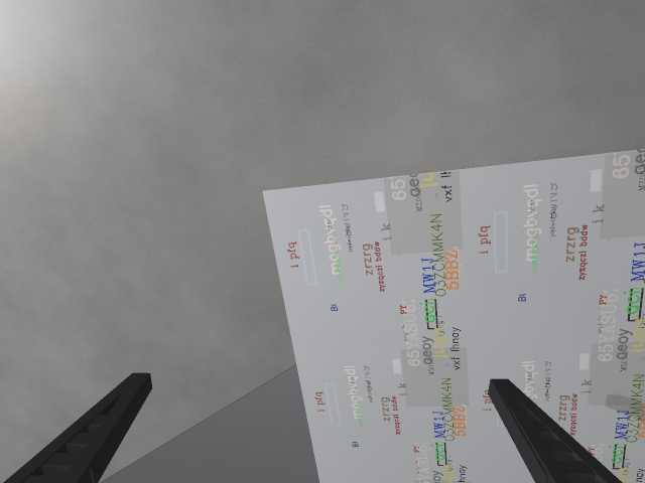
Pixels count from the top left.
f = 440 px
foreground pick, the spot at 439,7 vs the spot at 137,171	The spot at 439,7.
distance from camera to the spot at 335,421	23.3 cm.
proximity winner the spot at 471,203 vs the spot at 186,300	The spot at 471,203.
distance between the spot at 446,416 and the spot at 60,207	21.9 cm.
